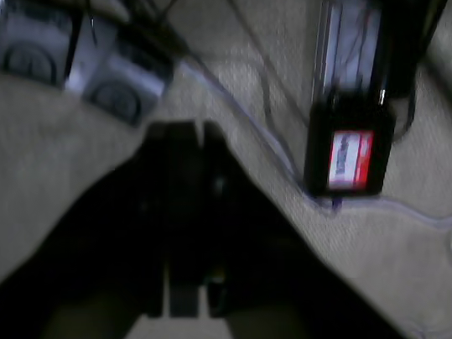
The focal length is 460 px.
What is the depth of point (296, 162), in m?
0.73
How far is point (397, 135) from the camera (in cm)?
73.6
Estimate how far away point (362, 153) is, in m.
0.61
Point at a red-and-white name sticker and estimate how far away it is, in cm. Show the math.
Location: (353, 143)
Opposite edges: (347, 189), (353, 131)
Apparent size = √((353 - 347)² + (189 - 131)²) = 58 px
Physical size ≈ 8.3 cm
Distance from the camera = focal length · physical size / apparent size = 460 · 8.3 / 58 = 65.8 cm
